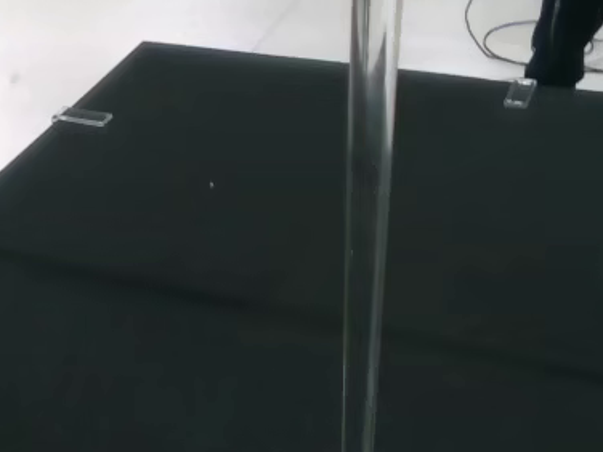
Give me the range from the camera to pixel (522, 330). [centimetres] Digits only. 57.9
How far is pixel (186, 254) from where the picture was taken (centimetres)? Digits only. 64.7
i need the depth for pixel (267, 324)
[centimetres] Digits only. 58.5
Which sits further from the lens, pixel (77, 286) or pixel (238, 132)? pixel (238, 132)
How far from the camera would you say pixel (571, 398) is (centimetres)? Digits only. 53.2
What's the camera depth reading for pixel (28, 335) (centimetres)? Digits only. 57.9
